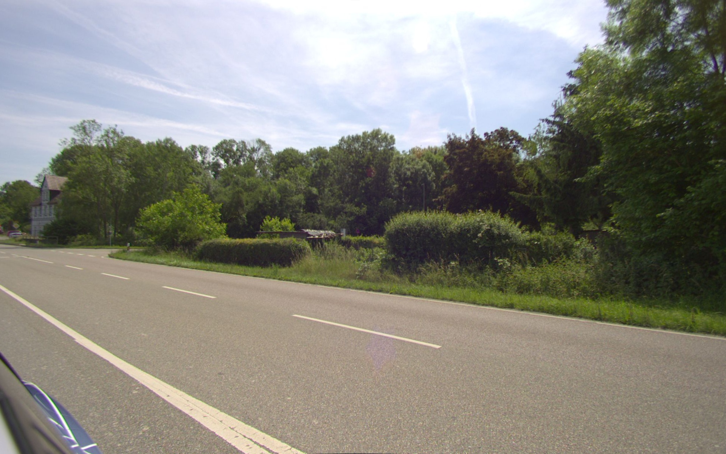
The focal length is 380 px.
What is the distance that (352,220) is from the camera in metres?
54.6

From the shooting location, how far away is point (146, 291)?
33.1 feet

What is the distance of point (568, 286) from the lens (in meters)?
8.98

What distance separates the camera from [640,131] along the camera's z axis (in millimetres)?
9568

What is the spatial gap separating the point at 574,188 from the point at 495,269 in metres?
20.7

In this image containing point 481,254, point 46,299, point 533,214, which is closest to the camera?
point 46,299

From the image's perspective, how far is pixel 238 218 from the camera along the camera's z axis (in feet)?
211

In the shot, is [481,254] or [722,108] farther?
[481,254]

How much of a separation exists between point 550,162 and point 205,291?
26.5 metres

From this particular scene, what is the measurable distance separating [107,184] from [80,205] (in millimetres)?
12541

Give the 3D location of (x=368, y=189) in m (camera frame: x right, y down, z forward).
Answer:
(1.76, -5.32, 57.22)

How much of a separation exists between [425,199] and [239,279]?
155 ft

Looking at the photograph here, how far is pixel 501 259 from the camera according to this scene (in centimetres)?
1133

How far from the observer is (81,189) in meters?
56.2

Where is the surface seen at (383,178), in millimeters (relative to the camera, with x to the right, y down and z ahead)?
(4187, -7448, 60544)

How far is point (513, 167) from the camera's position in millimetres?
34300

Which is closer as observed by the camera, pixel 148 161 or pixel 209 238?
pixel 209 238

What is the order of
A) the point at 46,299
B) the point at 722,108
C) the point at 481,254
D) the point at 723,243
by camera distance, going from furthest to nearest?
the point at 481,254
the point at 46,299
the point at 723,243
the point at 722,108

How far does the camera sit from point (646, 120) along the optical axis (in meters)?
8.72

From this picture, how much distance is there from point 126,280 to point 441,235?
1071 centimetres

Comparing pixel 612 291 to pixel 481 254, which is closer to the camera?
pixel 612 291

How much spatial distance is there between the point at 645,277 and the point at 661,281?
0.95ft

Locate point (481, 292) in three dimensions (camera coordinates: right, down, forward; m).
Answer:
(3.17, 1.65, 9.64)
